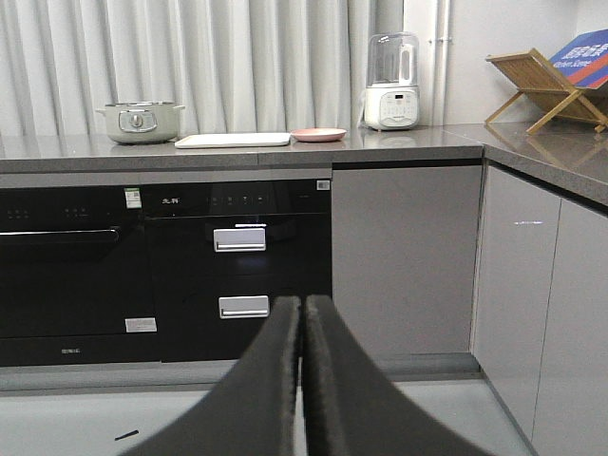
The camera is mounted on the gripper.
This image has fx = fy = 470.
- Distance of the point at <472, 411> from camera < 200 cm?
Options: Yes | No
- Yes
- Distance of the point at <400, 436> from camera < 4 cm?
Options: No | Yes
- No
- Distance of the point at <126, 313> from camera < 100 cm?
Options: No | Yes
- No
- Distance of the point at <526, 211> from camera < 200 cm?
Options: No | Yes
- Yes
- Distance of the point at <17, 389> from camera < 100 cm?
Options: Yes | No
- No
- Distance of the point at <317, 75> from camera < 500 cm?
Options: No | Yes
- Yes
